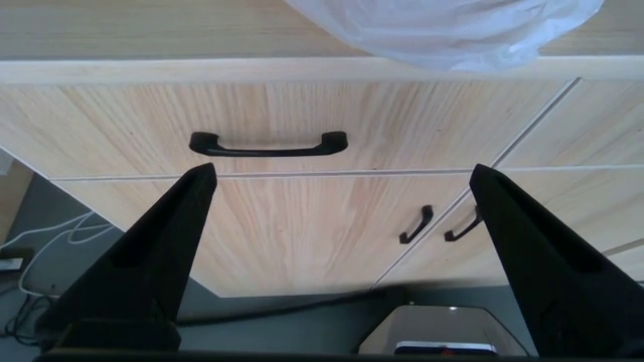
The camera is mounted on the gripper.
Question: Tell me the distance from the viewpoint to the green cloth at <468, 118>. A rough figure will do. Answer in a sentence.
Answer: This photo doesn't show any green cloth.

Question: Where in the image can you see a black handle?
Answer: <269, 153>

